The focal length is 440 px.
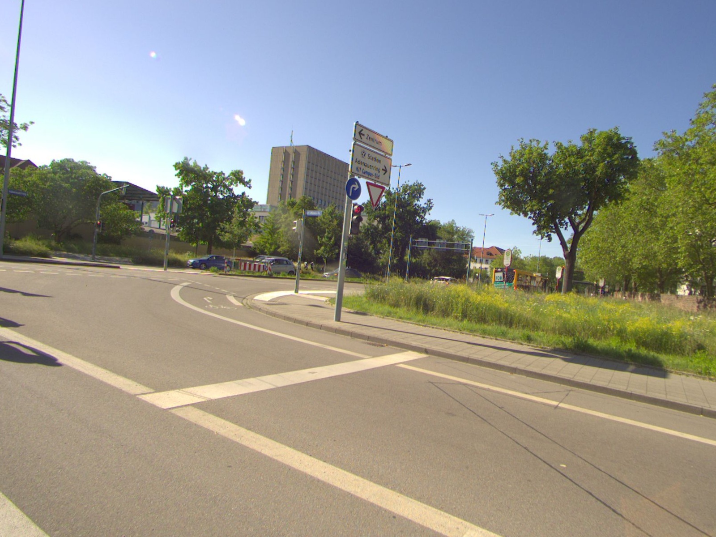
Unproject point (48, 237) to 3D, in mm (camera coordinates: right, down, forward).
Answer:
(-30424, -2929, 45893)

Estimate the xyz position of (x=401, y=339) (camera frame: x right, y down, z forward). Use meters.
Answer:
(1.04, 1.62, 10.30)

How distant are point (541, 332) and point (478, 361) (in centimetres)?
441

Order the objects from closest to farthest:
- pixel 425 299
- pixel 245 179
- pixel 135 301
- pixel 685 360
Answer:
1. pixel 685 360
2. pixel 135 301
3. pixel 425 299
4. pixel 245 179

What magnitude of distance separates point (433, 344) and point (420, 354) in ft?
2.88

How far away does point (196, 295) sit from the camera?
15.7 m

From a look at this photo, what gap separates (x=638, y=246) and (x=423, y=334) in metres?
37.8

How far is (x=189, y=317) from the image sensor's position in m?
11.0

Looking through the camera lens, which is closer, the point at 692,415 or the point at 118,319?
the point at 692,415

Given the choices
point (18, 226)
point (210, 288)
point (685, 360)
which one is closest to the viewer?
point (685, 360)

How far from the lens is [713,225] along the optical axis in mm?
32155

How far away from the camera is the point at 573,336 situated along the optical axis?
12066mm

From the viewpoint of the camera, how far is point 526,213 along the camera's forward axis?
88.8 ft

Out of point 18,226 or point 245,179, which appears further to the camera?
point 245,179

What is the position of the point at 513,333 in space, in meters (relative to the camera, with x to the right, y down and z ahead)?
(4.35, 1.75, 12.01)

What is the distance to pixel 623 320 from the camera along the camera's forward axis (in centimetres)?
1172

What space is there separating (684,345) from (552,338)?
3.36 m

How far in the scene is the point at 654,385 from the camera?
26.1 feet

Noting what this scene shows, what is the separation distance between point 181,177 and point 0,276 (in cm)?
4232

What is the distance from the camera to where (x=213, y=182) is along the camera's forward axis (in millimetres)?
57150

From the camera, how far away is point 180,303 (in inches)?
526

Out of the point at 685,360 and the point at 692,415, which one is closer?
the point at 692,415

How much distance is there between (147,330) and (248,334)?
6.15ft
